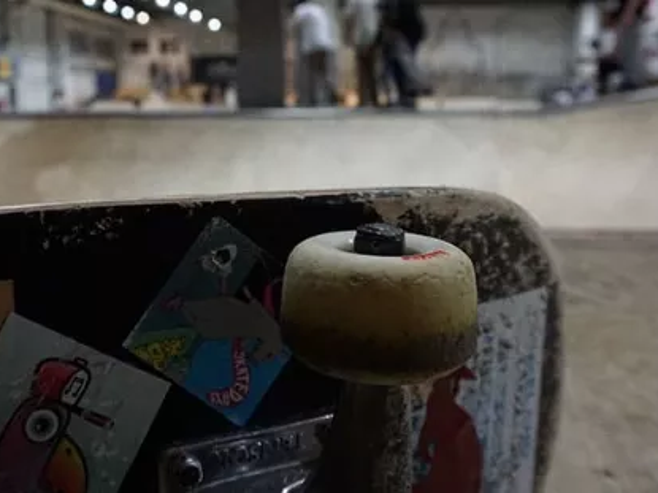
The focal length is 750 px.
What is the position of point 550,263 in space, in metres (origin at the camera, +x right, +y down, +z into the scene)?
(0.34, 0.03, 1.19)

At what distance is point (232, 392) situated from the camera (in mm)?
931

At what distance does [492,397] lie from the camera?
1.13m

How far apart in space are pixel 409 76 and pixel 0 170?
4.20m

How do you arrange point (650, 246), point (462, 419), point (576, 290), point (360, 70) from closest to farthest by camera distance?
point (462, 419) → point (576, 290) → point (650, 246) → point (360, 70)

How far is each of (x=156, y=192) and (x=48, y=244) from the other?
11.4 ft

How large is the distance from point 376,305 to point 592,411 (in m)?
1.49

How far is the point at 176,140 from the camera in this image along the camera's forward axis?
4921mm

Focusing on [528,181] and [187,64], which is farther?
[187,64]

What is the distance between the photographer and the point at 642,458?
5.70ft

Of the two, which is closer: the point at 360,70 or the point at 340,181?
the point at 340,181

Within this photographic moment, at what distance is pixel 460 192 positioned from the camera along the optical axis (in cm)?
105

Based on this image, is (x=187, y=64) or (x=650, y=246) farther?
(x=187, y=64)

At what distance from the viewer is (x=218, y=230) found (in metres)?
0.90

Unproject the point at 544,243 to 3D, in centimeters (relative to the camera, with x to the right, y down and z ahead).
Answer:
(32, 0, 118)

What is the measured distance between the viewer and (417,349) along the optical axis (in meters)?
0.64

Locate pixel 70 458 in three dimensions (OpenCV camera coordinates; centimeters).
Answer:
(-30, 25, 85)

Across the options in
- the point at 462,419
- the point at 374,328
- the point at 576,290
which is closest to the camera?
the point at 374,328

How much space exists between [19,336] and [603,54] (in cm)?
1399

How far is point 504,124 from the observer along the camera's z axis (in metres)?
5.00

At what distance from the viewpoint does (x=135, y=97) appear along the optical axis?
1326 cm

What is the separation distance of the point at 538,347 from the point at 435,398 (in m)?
0.22

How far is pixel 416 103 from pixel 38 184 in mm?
4737
